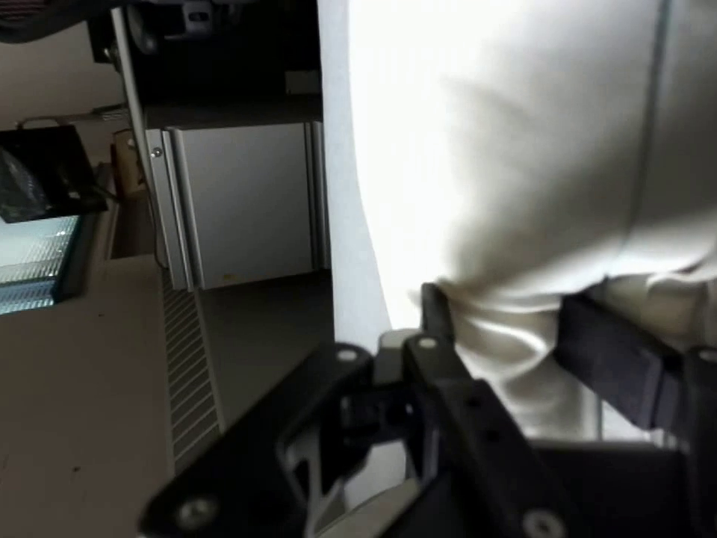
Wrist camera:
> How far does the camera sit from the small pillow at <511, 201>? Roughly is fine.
about 0.14m
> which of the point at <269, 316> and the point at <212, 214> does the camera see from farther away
the point at <269, 316>
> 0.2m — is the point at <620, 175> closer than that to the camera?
yes
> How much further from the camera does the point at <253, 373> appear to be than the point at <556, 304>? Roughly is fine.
about 1.08m
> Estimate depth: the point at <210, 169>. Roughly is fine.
about 1.18m
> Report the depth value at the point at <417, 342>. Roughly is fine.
about 0.13m
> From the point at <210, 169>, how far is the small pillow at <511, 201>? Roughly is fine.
about 1.11m
